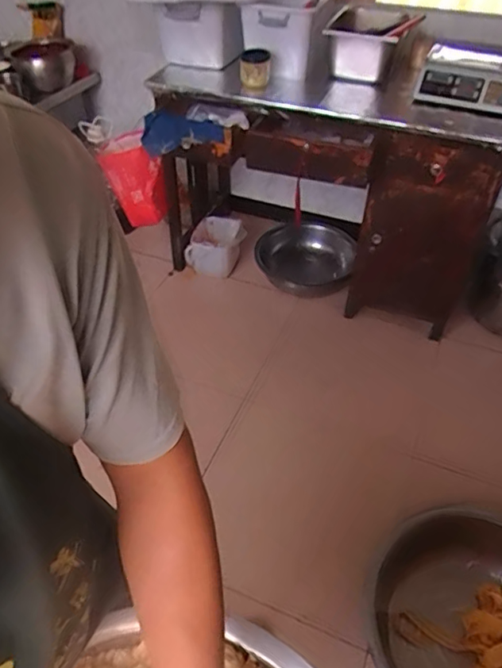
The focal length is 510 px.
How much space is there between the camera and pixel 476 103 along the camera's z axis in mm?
1568

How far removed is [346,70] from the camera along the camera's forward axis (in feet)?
5.670

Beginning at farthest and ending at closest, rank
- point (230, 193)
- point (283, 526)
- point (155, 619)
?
point (230, 193)
point (283, 526)
point (155, 619)

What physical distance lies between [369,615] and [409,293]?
1.087 m

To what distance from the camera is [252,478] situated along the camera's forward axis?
180.5cm

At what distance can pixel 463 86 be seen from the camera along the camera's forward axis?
160.3 cm

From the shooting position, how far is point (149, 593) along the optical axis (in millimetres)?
410

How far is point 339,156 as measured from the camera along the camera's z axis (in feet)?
5.025

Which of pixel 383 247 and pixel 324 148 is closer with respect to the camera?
pixel 324 148

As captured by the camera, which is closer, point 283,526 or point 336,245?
point 283,526

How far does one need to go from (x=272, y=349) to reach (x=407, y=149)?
88.0cm

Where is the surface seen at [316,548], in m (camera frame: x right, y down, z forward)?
(0.206, 0.674, 1.592)

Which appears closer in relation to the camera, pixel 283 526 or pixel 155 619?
pixel 155 619

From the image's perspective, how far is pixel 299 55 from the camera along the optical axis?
1.716m

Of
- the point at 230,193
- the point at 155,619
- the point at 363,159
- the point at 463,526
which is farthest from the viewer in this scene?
the point at 230,193

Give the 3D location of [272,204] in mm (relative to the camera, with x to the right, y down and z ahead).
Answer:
(97, -601, 2349)

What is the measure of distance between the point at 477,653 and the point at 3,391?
4.487 feet

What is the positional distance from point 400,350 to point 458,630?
99.4 cm

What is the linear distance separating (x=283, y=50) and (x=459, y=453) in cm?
159.8

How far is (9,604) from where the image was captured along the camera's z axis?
31.5 centimetres

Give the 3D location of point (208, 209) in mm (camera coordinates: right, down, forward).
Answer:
(-187, -548, 2236)

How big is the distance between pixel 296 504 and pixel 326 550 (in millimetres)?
194

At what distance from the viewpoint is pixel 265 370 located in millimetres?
2005
